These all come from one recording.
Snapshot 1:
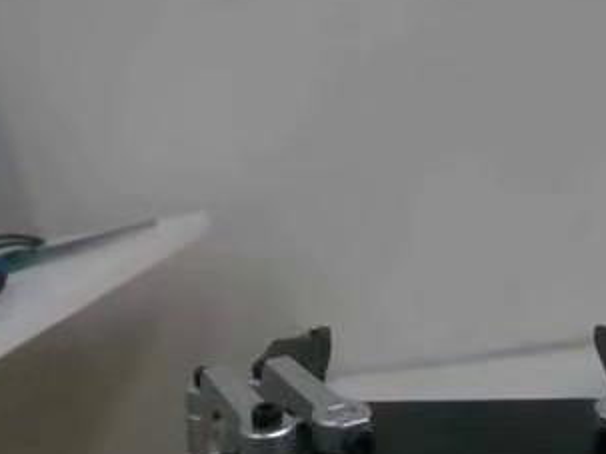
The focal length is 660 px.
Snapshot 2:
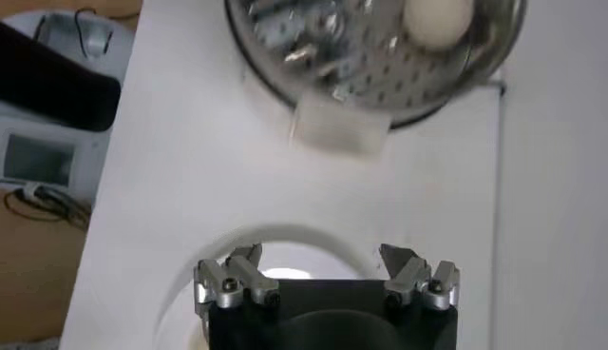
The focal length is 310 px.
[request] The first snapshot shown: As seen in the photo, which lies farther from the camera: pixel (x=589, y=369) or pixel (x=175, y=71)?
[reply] Pixel (x=175, y=71).
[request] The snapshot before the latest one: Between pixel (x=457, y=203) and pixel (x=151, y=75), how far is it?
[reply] 14.0 in.
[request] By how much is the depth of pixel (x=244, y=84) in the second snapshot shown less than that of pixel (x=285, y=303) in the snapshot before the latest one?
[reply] 11.2 in.
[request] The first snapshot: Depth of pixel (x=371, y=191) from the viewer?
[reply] 27.0 in.
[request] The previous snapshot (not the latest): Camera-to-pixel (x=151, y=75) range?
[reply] 29.0 in.
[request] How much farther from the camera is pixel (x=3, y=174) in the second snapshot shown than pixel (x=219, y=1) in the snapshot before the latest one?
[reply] 6.2 in.
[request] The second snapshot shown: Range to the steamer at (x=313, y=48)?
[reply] 13.2 in.
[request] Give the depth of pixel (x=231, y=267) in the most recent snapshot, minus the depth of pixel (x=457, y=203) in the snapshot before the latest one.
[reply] -19.1 in.
